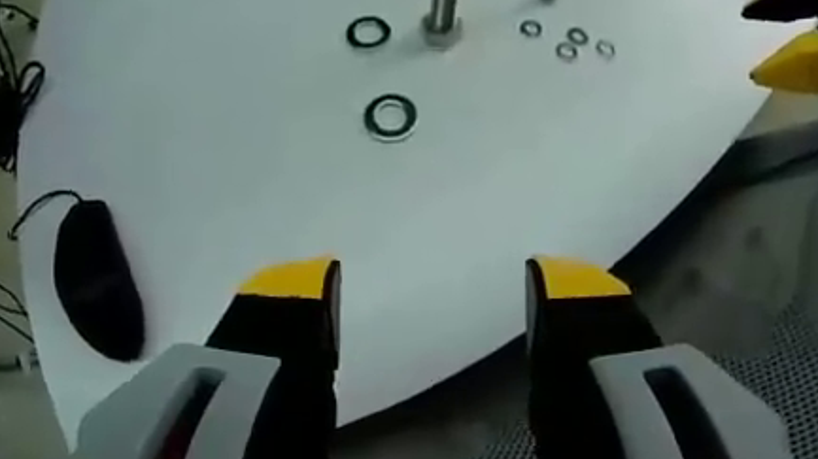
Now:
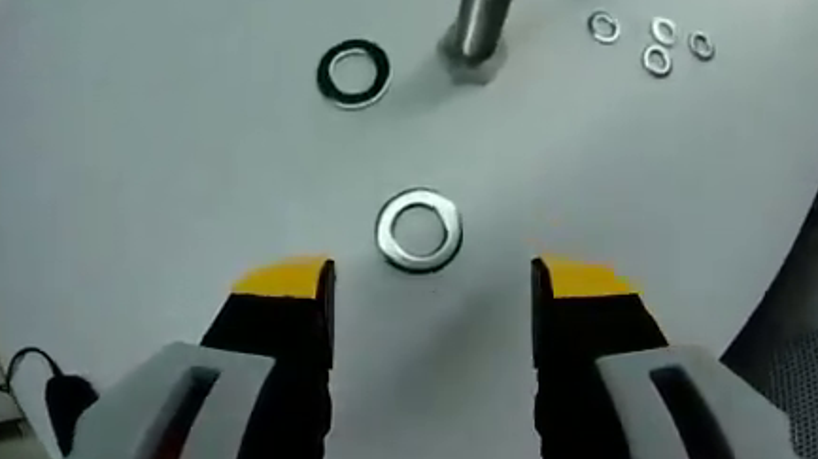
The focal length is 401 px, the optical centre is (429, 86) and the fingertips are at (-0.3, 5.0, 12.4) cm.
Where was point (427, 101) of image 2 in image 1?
[408, 54]
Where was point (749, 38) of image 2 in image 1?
[646, 44]
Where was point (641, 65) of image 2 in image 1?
[555, 54]
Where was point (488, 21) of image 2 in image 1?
[447, 2]
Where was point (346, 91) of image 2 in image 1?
[361, 41]
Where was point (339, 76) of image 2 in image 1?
[357, 34]
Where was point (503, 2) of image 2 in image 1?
out of view
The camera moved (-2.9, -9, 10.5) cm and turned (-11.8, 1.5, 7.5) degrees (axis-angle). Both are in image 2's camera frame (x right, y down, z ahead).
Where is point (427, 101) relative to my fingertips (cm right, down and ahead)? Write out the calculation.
Match in image 1: (408, 54)
Lens distortion: small
Without the rotation = (408, 54) rotated by (11.8, -1.5, -7.5) degrees = (387, -28)
Parallax in y = -28 - 101 = -129 px
Pixels from centre = -28 - 86 = -114 px
Depth = (focal length × move down - pixels from centre × move ahead) / parallax = (401 × (-9) - (-114) × 10.5) / (-129) = (-3609 - (-1197)) / (-129) = -2412 / (-129) = 18.7 cm
Right of the camera = (x - centre x) × depth / focal length = (427 - 429) × 18.7 / 401 = -0.1 cm
Down from the camera = (y - centre y) × depth / focal length = (101 - 86) × 18.7 / 401 = 0.7 cm
Offset = (right, down, depth) - fingertips = (-0.1, 0.7, 18.7) - (-0.3, 5.0, 12.4) = (0.2, -4.3, 6.3) cm
Is that point where the fingertips would close? no
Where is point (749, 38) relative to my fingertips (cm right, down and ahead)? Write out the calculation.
Match in image 1: (646, 44)
Lens distortion: too large to triangulate
Depth ≈ 20.8 cm
Right of the camera ≈ 21.8 cm
Down from the camera ≈ -3.3 cm
Offset = (right, down, depth) - fingertips = (21.8, -3.3, 20.8) - (-0.3, 5.0, 12.4) = (22.1, -8.3, 8.4) cm
Is that point where the fingertips would close? no
